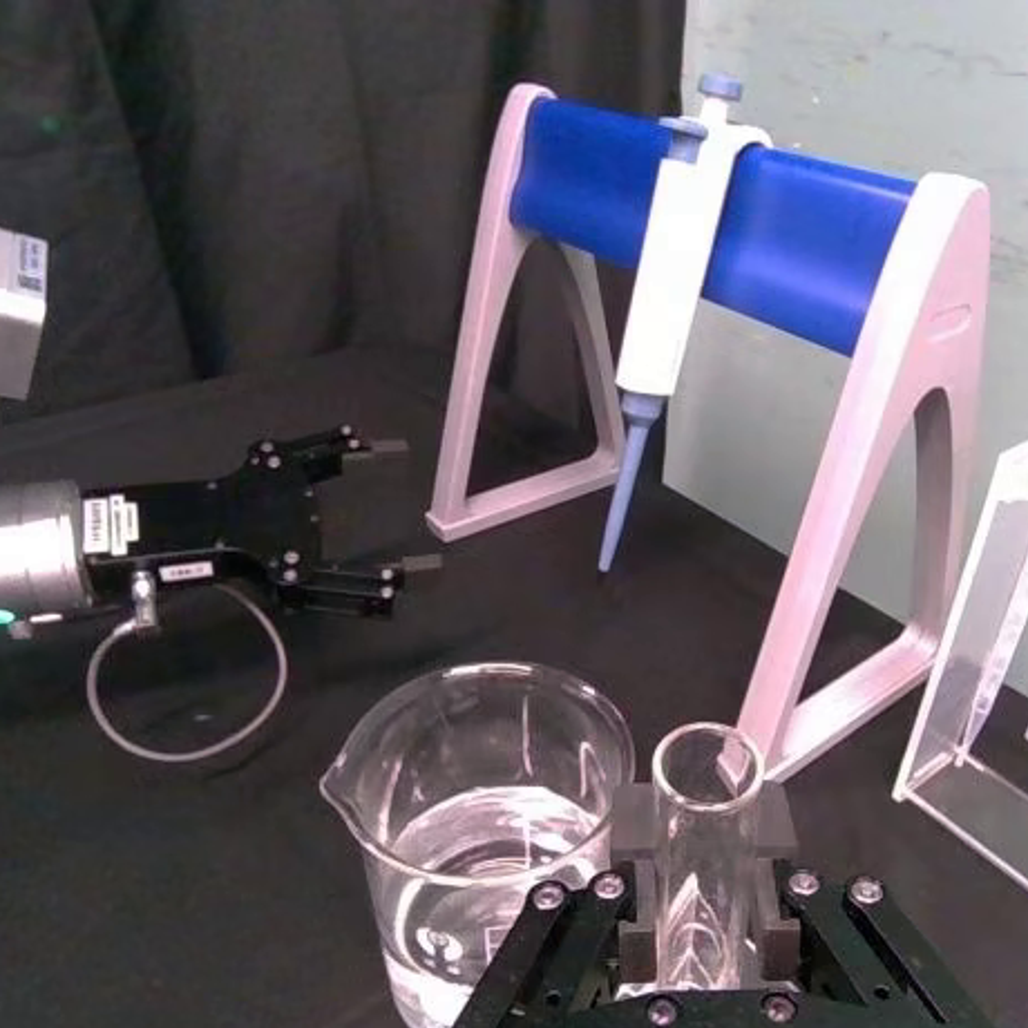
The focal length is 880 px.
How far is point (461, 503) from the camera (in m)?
0.59
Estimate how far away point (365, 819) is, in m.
0.28
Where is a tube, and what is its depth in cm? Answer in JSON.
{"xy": [718, 877], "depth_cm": 14.4}
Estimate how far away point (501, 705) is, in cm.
32.4
